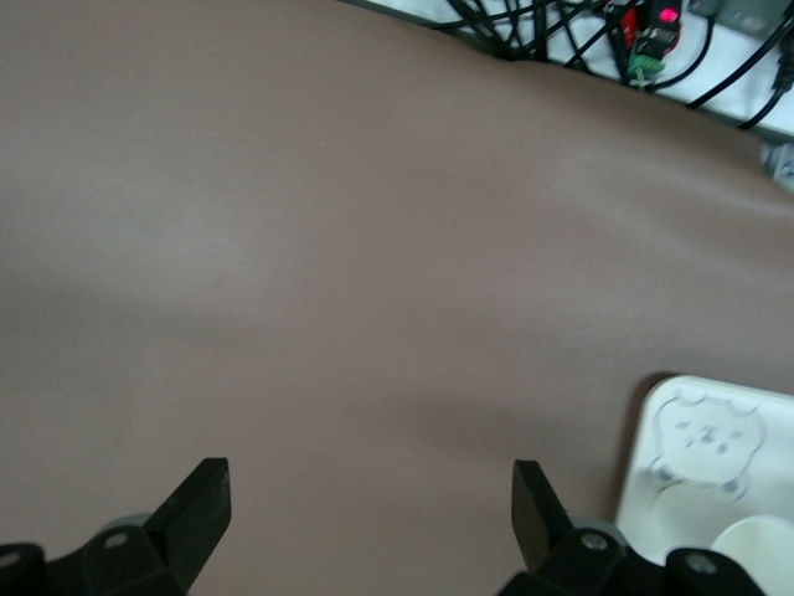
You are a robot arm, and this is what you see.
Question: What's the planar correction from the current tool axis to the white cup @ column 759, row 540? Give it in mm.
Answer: right: 312 mm, down: 158 mm

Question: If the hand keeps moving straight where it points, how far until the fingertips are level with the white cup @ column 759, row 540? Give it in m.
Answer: approx. 0.225 m

